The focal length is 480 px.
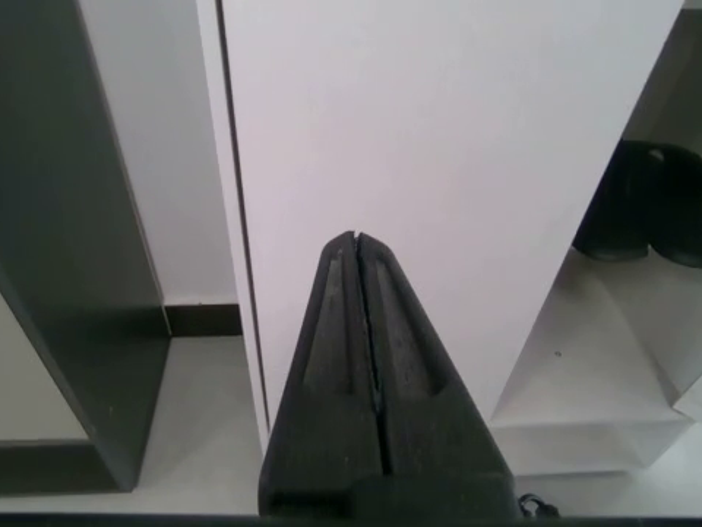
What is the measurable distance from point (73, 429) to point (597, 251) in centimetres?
53.2

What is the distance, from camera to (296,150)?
28.2 centimetres

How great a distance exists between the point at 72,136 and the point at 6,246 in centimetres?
15.1

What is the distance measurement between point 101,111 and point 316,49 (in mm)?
374

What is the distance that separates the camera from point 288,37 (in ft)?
0.782

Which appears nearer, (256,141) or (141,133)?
(256,141)

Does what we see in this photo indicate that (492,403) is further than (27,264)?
Yes

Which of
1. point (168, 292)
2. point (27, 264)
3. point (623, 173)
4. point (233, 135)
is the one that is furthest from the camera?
point (168, 292)

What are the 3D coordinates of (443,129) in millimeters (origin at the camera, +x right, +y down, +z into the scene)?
(53, -78, 288)

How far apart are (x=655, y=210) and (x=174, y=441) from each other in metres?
0.639

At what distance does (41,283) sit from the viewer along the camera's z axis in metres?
0.385

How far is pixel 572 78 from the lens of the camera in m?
0.278

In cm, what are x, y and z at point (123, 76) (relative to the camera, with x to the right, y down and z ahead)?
(-25.1, -20.5, 51.4)

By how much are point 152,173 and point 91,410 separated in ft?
0.964

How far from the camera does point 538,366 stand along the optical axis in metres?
0.613

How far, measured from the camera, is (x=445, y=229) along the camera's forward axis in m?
0.342

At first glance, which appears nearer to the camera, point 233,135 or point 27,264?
point 233,135

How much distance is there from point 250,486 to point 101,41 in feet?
1.821

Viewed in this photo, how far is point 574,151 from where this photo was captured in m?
0.312

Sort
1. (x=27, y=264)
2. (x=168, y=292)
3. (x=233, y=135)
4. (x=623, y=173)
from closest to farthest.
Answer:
(x=233, y=135) → (x=27, y=264) → (x=623, y=173) → (x=168, y=292)

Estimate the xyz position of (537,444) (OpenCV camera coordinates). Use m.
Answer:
(0.237, 0.233, 0.637)

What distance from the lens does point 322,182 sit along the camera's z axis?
0.300 meters

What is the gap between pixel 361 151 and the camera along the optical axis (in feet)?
0.950
